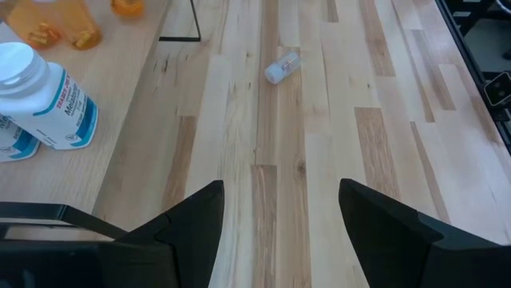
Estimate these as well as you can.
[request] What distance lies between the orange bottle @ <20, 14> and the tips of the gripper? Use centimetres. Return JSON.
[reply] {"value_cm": 34}
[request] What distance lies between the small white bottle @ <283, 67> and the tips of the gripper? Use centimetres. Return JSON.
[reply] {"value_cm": 40}
